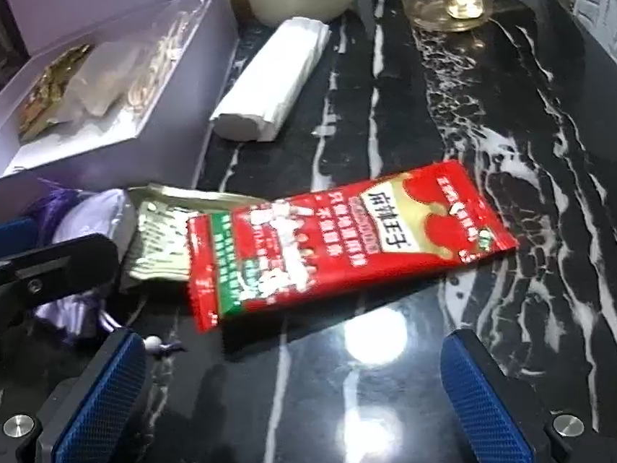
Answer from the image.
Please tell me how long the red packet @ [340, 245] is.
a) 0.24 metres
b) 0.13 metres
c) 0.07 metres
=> b
